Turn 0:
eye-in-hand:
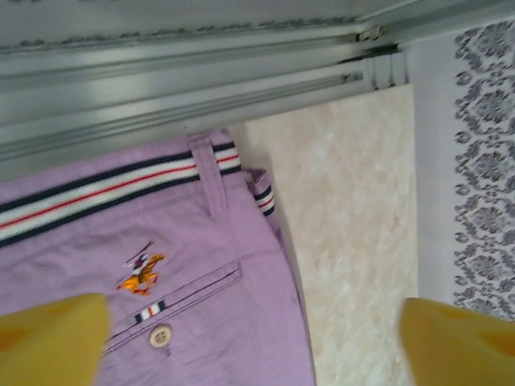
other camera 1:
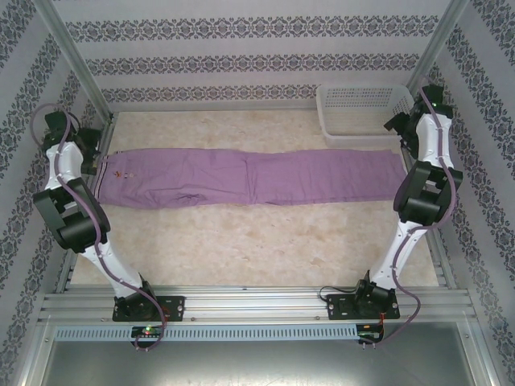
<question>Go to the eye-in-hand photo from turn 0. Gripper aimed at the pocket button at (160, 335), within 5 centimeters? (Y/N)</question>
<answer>N</answer>
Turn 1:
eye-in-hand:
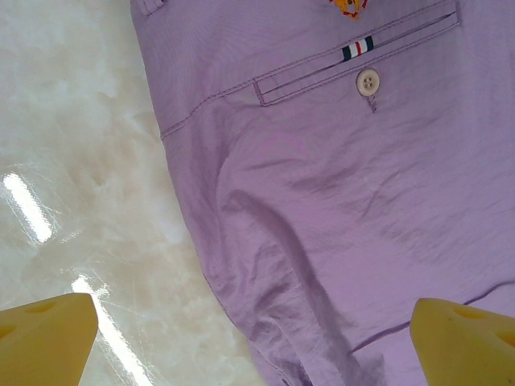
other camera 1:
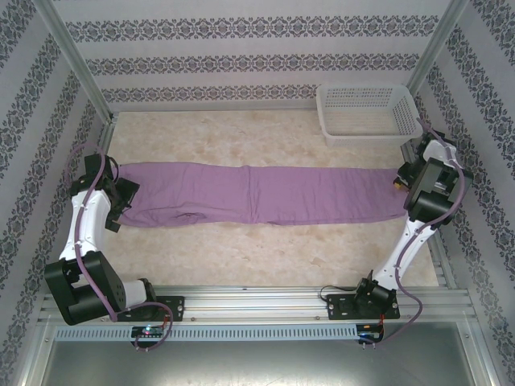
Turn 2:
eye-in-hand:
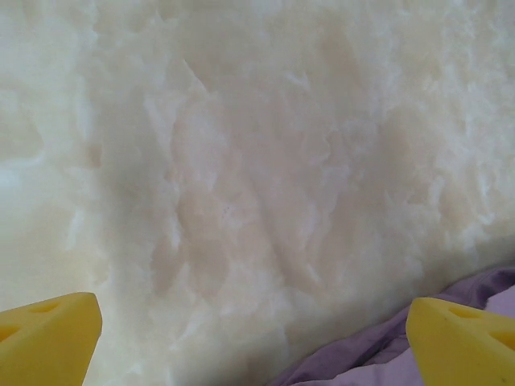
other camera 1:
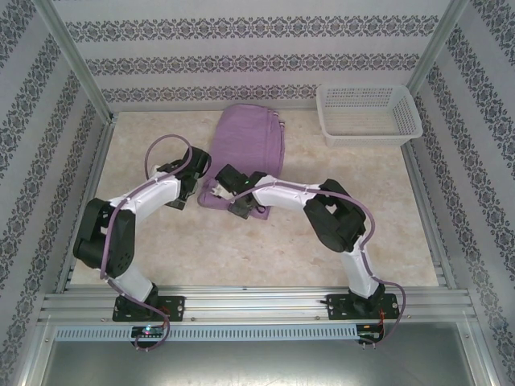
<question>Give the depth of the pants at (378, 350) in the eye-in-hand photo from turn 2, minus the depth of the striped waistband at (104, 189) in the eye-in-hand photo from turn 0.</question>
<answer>2.7 centimeters</answer>
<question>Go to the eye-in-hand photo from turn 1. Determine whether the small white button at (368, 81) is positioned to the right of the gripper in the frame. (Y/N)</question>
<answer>Y</answer>
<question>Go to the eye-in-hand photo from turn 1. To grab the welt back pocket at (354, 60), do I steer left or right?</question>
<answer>Right</answer>
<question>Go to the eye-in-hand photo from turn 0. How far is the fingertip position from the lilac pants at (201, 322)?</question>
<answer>Approx. 15.1 centimeters</answer>
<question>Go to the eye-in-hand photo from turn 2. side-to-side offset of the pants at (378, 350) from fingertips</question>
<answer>7.8 centimeters to the right</answer>
